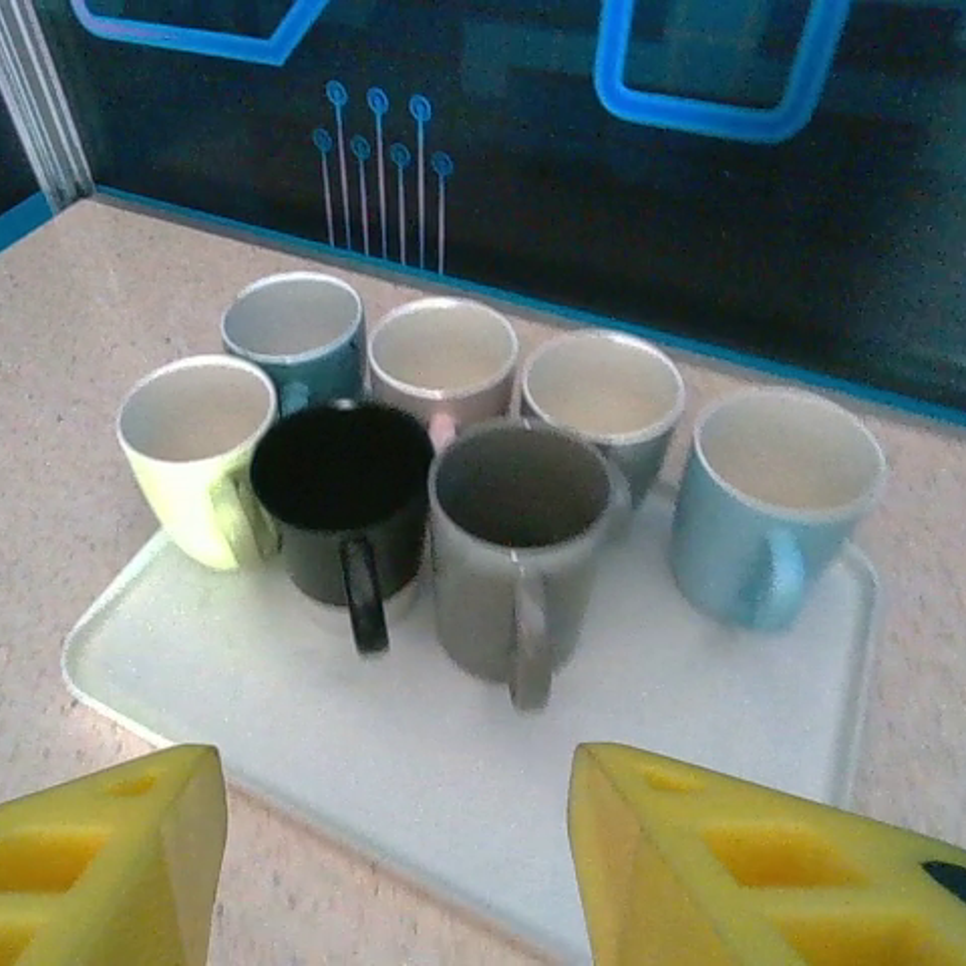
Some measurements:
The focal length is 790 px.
[request] To get the pale lime mug seen at (196, 417) out of the picture by the shortest sideways route, do I slide it left or right?
[reply] left
[request] If this photo were flipped horizontally, would the pale lime mug seen at (196, 417) appear on the right or left side of the gripper?
[reply] right
